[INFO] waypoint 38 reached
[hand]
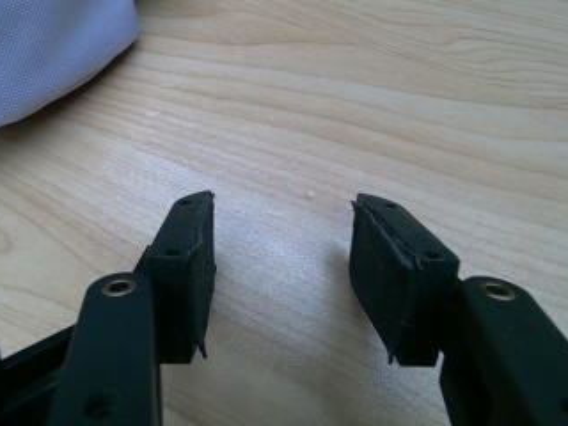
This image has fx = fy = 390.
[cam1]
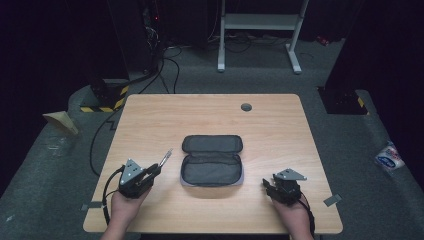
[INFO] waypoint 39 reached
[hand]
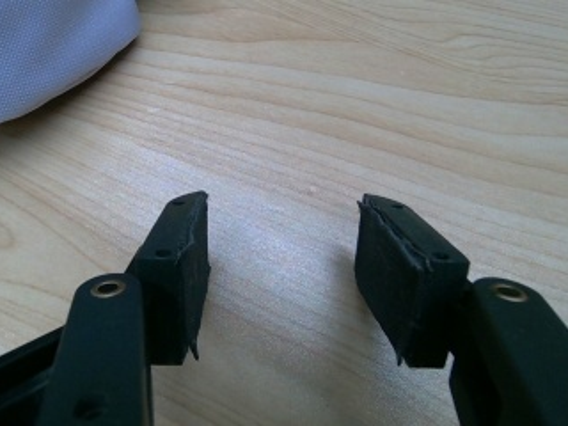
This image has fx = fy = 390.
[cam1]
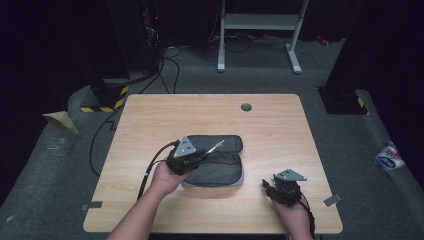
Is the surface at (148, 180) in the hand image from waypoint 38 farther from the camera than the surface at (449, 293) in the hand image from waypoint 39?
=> Yes.
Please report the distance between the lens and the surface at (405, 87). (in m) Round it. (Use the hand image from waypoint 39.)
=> 0.15
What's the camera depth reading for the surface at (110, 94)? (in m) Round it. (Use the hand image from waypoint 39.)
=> 0.14
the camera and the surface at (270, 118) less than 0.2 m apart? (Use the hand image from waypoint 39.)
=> Yes.
